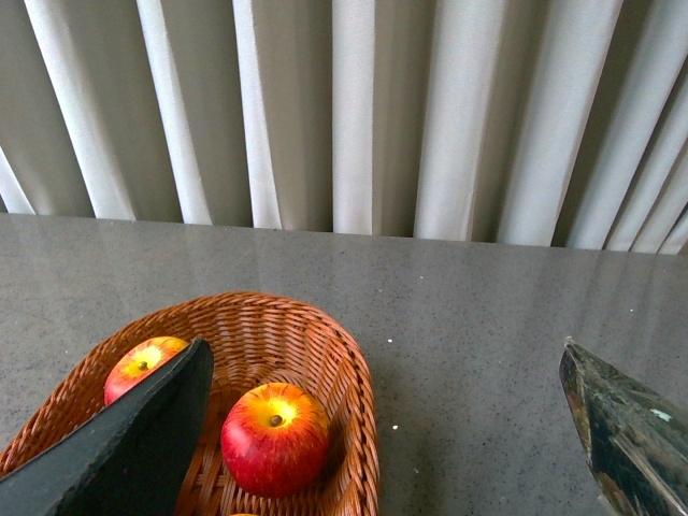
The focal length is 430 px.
Is the spot at pixel (x=106, y=344) further back in the scene than the spot at pixel (x=470, y=287)? (yes/no) Answer: No.
When you look at this picture and think about how far things are from the camera, which would you say is nearer, the spot at pixel (x=257, y=84) or the spot at pixel (x=406, y=249)? Answer: The spot at pixel (x=257, y=84).
Quick one: depth of the spot at pixel (x=601, y=296)? Round it. Answer: Approx. 0.55 metres.
Is the spot at pixel (x=217, y=284) located more distant from the camera compared to the spot at pixel (x=17, y=383)? (yes/no) Answer: Yes.
What's the as-the-crow-flies distance from the spot at pixel (x=106, y=344) to the spot at pixel (x=17, y=383)? Round it. Answer: Approx. 0.14 metres.
